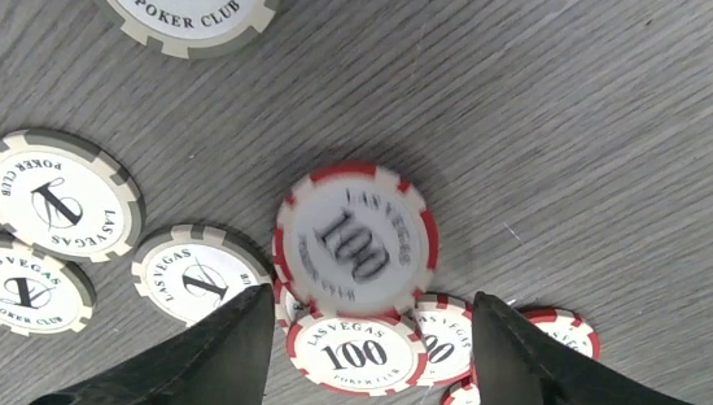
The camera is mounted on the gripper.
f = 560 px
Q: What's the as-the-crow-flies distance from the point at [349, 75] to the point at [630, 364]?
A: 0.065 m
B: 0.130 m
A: B
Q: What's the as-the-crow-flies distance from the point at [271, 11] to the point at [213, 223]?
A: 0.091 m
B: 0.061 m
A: B
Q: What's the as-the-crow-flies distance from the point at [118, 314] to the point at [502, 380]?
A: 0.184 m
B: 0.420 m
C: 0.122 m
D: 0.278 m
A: C
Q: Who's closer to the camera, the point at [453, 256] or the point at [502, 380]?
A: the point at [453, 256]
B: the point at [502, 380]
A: B
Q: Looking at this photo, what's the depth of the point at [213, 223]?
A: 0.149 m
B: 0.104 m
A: A
